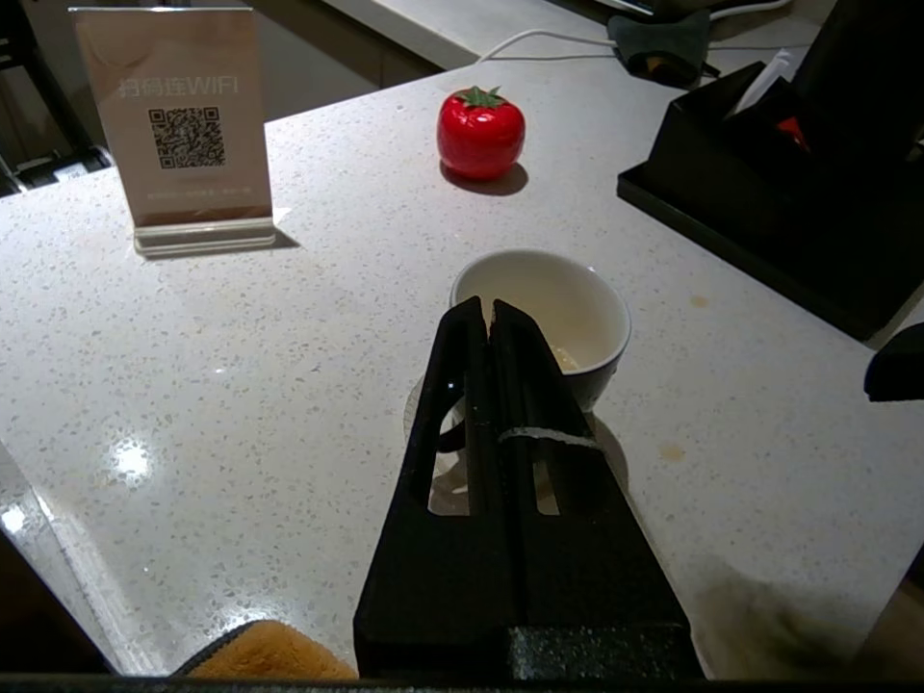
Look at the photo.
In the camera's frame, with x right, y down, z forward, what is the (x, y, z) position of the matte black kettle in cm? [39.7, -26.3, 53.0]
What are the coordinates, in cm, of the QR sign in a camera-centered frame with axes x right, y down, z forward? [-16.7, -15.2, 41.9]
